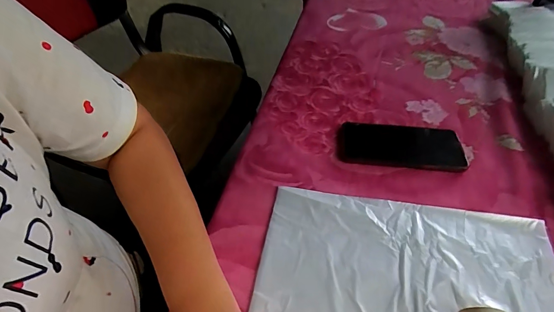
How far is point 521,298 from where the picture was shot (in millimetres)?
307

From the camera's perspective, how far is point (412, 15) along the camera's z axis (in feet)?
2.226

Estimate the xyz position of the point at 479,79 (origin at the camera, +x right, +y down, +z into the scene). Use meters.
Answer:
(0.342, -0.129, 0.531)

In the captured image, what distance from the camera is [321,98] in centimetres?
51.9

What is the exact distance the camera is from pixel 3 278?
0.191 metres

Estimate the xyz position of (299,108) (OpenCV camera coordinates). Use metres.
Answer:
(0.037, -0.076, 0.510)

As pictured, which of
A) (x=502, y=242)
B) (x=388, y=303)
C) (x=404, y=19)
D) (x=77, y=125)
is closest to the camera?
(x=77, y=125)

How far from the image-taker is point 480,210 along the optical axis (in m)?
0.373

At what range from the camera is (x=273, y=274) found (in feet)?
1.084

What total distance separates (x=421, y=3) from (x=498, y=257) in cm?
55.7

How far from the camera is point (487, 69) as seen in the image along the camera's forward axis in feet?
1.806

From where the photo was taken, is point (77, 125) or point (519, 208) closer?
point (77, 125)

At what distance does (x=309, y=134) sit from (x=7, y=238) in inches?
14.07

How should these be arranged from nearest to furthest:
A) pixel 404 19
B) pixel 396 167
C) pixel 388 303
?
1. pixel 388 303
2. pixel 396 167
3. pixel 404 19

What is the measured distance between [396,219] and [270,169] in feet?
0.556

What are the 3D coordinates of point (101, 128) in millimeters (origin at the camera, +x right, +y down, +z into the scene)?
(-155, -24, 278)

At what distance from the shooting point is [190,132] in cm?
87.3

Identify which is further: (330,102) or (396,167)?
(330,102)

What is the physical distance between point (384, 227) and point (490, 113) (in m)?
0.278

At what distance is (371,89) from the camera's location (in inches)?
20.91

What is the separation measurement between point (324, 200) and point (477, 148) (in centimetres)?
23.8

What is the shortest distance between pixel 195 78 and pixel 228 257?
0.615m

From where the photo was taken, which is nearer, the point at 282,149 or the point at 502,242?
the point at 502,242
